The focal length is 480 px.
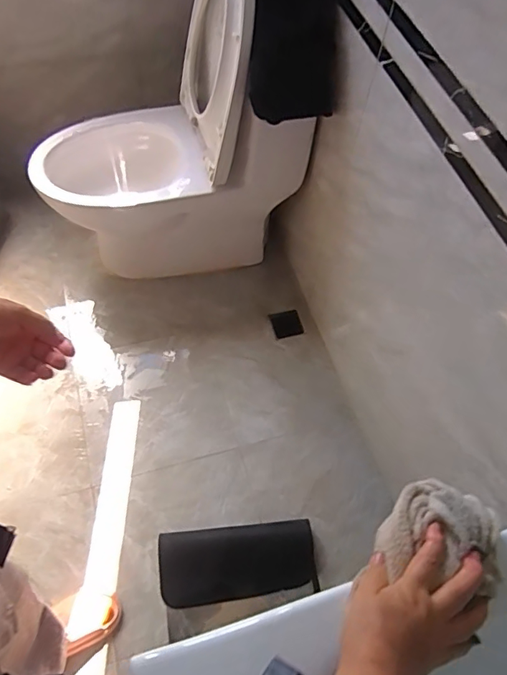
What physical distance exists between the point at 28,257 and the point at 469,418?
137.2 centimetres

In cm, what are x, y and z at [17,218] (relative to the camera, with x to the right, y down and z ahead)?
(-79.2, -39.3, 163.6)

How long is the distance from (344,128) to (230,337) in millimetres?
662

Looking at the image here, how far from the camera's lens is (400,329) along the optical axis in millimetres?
1025

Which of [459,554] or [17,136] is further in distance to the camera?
[17,136]

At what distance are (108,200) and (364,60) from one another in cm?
67.7

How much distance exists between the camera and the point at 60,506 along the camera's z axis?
47.28 inches

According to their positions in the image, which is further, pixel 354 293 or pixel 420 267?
pixel 354 293

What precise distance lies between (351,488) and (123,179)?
1097 mm

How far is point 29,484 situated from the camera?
1208 mm

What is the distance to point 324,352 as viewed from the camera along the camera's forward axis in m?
1.445

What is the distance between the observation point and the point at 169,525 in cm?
118.6

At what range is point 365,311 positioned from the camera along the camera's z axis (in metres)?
1.179

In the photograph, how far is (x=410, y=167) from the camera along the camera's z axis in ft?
2.842

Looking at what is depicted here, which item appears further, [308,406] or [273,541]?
[308,406]

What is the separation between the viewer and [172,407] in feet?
4.431

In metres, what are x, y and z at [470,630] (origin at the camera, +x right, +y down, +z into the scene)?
(0.189, 0.257, 0.413)

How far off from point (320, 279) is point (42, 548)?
101.3 centimetres

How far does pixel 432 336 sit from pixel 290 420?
543 mm

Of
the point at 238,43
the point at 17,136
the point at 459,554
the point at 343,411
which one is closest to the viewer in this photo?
the point at 459,554

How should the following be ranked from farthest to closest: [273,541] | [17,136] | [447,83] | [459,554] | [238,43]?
[17,136], [273,541], [238,43], [447,83], [459,554]

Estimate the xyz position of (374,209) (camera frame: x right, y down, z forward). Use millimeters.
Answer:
(250, -262, 1009)

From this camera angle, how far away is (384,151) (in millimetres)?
933
